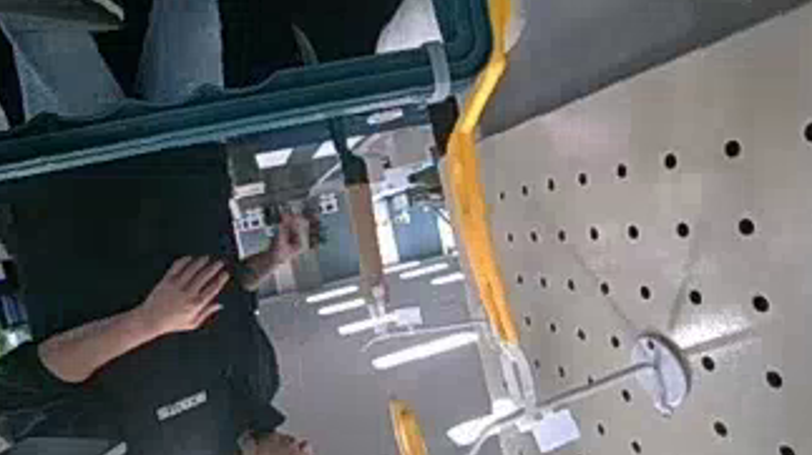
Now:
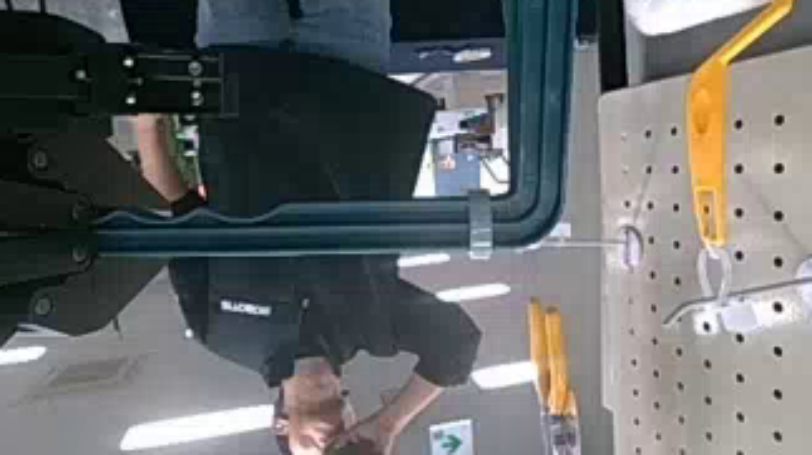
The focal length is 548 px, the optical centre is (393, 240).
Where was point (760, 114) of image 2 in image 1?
[566, 174]
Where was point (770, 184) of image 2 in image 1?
[590, 253]
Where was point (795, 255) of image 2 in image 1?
[628, 333]
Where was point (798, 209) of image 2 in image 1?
[619, 281]
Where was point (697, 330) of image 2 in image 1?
hidden
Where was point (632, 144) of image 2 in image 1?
hidden
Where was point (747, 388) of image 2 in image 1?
out of view
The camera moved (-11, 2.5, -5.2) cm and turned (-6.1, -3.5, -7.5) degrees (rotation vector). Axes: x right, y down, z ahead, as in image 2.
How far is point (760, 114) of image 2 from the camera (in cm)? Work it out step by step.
In image 1: (566, 174)
Lens distortion: small
Without the rotation = (566, 174) rotated by (6.1, 3.5, 7.5) degrees = (618, 138)
Parallax in x = 618 - 760 = -142 px
Pixels from centre = 618 - 393 = 225 px
Depth = (focal length · move right - pixels from centre · move ahead) / parallax = (548 · (-11) - 225 · (-5.2)) / (-142) = (-6028 - (-1170)) / (-142) = -4858 / (-142) = 34.2 cm
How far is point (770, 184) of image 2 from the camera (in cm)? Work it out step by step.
In image 1: (590, 253)
Lens distortion: small
Without the rotation = (590, 253) rotated by (6.1, 3.5, 7.5) degrees = (629, 223)
Parallax in x = 629 - 770 = -141 px
Pixels from centre = 629 - 393 = 236 px
Depth = (focal length · move right - pixels from centre · move ahead) / parallax = (548 · (-11) - 236 · (-5.2)) / (-141) = (-6028 - (-1227.2)) / (-141) = -4800.8 / (-141) = 34.0 cm
